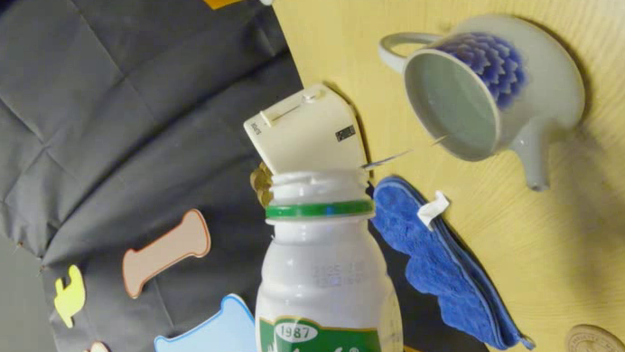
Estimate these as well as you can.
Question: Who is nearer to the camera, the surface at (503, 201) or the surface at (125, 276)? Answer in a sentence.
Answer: Of the surface at (503, 201) and the surface at (125, 276), the camera is closer to the surface at (503, 201).

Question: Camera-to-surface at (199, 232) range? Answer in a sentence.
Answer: Along the camera's viewing axis, the surface at (199, 232) is 62.7 cm out.

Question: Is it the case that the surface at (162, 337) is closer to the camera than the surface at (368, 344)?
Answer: no

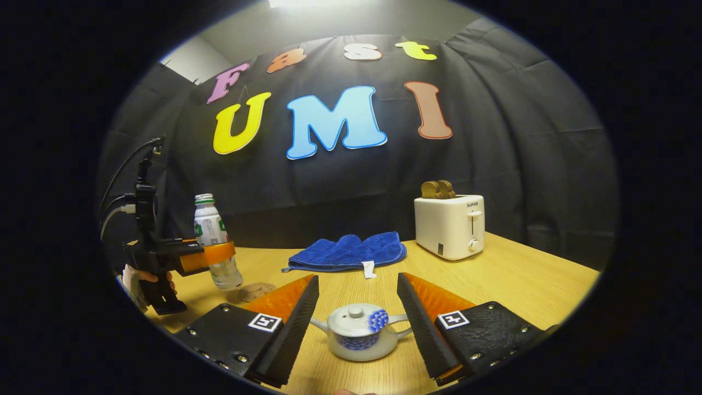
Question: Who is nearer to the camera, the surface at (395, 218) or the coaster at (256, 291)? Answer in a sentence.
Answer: Of the surface at (395, 218) and the coaster at (256, 291), the camera is closer to the coaster at (256, 291).

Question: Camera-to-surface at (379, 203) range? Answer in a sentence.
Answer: Along the camera's viewing axis, the surface at (379, 203) is 63.5 cm out.

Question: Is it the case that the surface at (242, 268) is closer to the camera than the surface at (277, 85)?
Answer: yes

